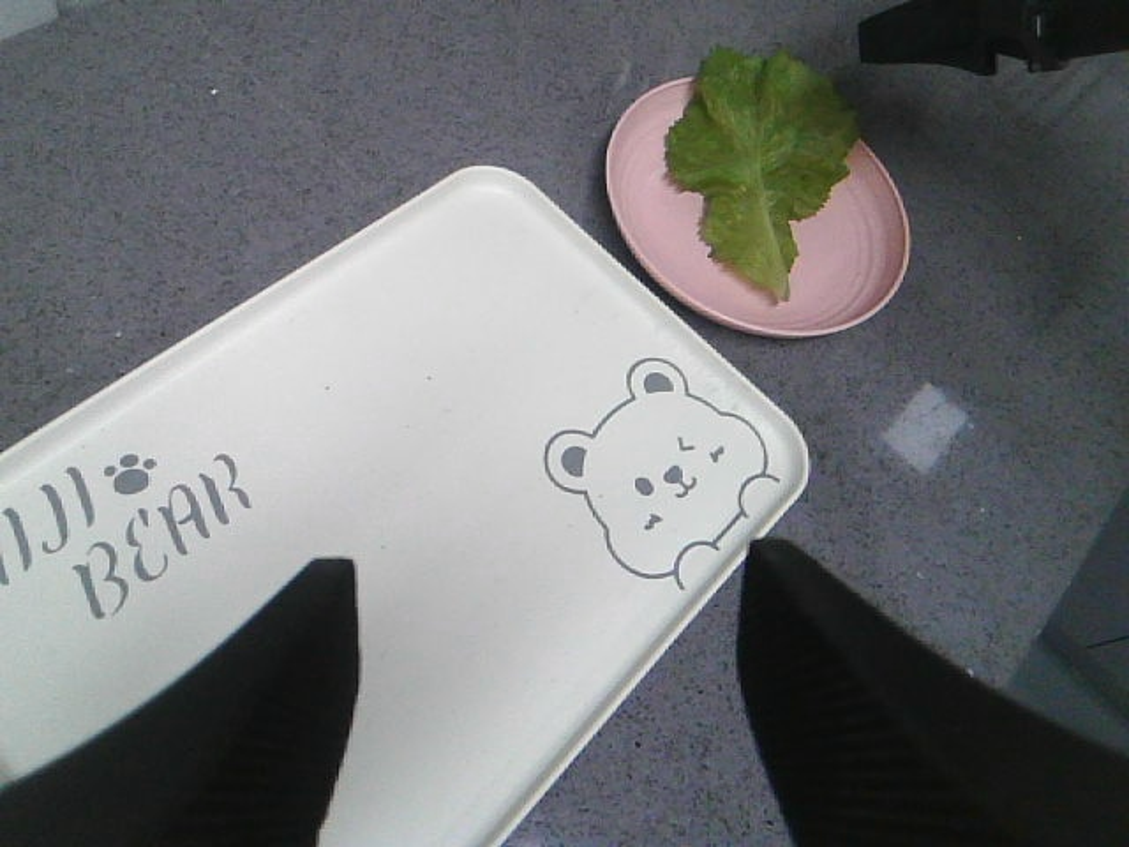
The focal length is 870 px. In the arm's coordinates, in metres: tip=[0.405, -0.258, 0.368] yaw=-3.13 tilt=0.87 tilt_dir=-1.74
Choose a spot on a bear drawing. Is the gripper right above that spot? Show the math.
Bear drawing: at (664, 472)
Going straight down, the gripper lands at: (382, 757)
Error right in the image ≈ 0.137 m
Error up in the image ≈ 0.141 m
Image right, in the arm's axes = (cos(yaw), sin(yaw)) = (cos(-3.13), sin(-3.13)) = (-1.000, -0.012)
Image up, in the arm's axes = (-sin(yaw), cos(yaw)) = (0.012, -1.000)
Move = error right * image right + error up * image up = 0.137 * (-1.000, -0.012) + 0.141 * (0.012, -1.000) = (-0.135, -0.143) m
Goal = tip + move = (0.405, -0.258) + (-0.135, -0.143) = (0.270, -0.401) m
Distance to move = sqrt((-0.135)^2 + (-0.143)^2) = 0.197 m
Lined up (within 0.02 m)? 0.197 >= 0.02, so no
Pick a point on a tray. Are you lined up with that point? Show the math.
Tray: at (461, 406)
Going straight down, the gripper lands at: (382, 757)
Error right in the image ≈ 0.027 m
Error up in the image ≈ 0.170 m
Image right, in the arm's axes = (cos(yaw), sin(yaw)) = (cos(-3.13), sin(-3.13)) = (-1.000, -0.012)
Image up, in the arm's axes = (-sin(yaw), cos(yaw)) = (0.012, -1.000)
Move = error right * image right + error up * image up = 0.027 * (-1.000, -0.012) + 0.170 * (0.012, -1.000) = (-0.025, -0.170) m
Goal = tip + move = (0.405, -0.258) + (-0.025, -0.170) = (0.380, -0.428) m
Distance to move = sqrt((-0.025)^2 + (-0.170)^2) = 0.172 m
Lined up (within 0.02 m)? 0.172 >= 0.02, so no
